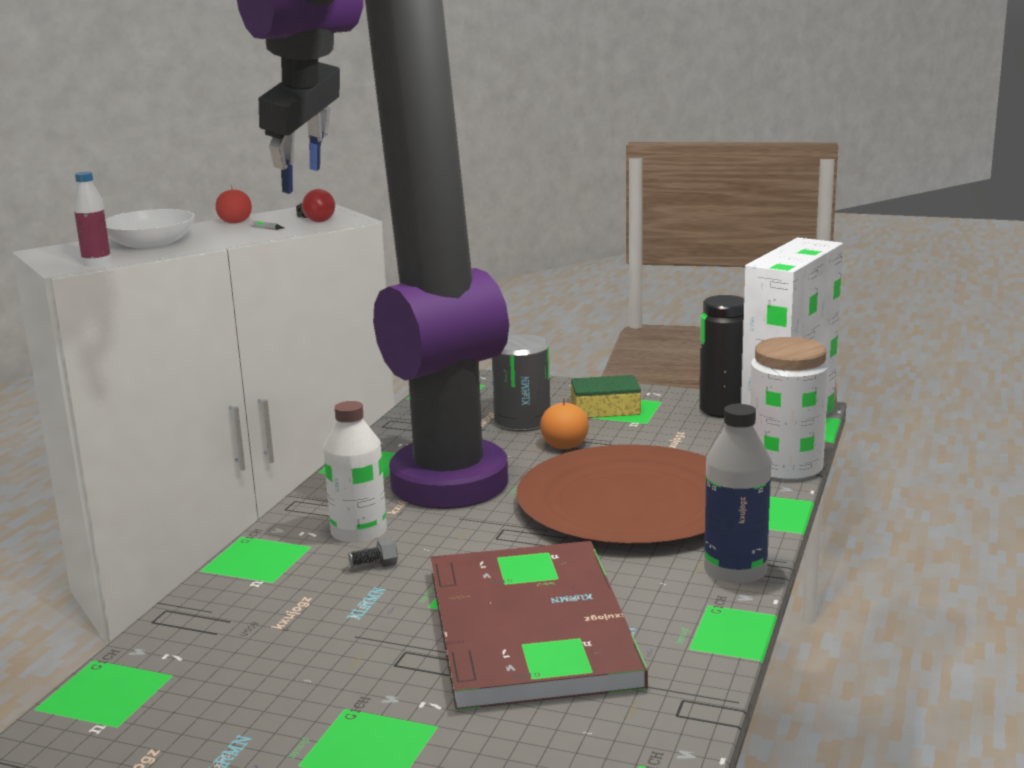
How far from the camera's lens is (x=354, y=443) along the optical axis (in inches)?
52.81

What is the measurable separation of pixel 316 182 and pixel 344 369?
1.873 metres

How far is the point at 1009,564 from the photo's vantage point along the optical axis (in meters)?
2.646

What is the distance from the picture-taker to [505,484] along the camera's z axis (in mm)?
1481

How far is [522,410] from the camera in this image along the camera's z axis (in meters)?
1.635

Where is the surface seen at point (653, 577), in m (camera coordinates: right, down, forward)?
(0.141, 0.193, 1.279)

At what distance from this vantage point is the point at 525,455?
1.577m

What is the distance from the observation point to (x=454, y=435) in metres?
1.441

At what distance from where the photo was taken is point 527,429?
1.644m

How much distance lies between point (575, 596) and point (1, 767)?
515 mm

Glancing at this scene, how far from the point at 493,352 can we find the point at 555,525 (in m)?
0.213

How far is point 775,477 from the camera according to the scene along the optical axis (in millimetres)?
1477

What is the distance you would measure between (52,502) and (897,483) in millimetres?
2023

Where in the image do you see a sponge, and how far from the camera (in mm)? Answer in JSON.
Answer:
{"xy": [607, 395], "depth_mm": 1676}

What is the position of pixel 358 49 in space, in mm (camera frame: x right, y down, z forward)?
(-512, -1115, 4269)

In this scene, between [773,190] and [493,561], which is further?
[773,190]

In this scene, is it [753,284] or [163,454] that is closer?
[753,284]

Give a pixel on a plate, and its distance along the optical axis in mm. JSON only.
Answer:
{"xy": [619, 493], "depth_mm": 1456}

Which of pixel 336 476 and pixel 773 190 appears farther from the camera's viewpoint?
pixel 773 190
